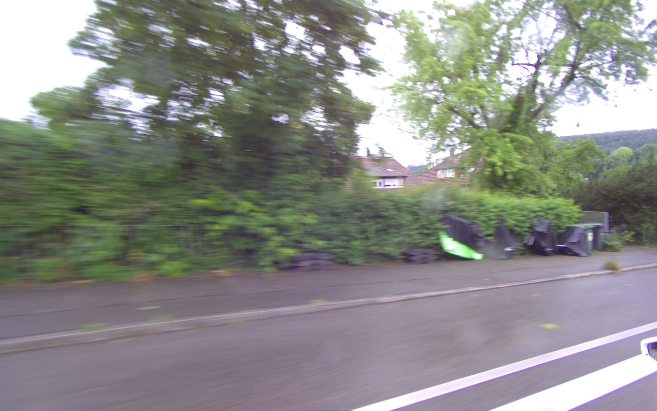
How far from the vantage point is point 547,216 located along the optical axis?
10878mm

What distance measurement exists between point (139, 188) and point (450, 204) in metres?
7.27

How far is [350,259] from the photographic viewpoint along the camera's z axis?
25.1 ft

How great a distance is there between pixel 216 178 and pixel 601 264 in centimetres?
976

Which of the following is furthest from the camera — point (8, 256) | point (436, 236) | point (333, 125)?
point (436, 236)

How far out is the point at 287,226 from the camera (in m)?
7.00

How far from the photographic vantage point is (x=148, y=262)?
6.03m

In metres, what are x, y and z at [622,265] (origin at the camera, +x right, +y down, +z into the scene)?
(7.86, 1.48, 9.07)

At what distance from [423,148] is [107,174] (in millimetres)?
19083

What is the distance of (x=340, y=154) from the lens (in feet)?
26.5

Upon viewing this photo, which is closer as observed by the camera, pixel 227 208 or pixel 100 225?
pixel 100 225

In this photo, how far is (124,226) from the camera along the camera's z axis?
589cm

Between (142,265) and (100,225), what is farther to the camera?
(142,265)

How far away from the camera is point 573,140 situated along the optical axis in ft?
98.2

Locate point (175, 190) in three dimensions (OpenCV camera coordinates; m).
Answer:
(-2.88, -0.31, 6.25)

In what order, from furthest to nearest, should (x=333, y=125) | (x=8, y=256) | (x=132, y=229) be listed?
1. (x=333, y=125)
2. (x=132, y=229)
3. (x=8, y=256)

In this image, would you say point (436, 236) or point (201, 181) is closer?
point (201, 181)

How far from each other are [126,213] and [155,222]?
48cm

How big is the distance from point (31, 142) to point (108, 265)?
2.15 meters

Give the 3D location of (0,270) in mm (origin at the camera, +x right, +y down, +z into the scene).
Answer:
(-5031, 915, 5123)

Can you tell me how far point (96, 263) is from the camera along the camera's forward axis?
550cm

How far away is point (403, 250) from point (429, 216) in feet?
3.74

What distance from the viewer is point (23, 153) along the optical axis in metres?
5.21
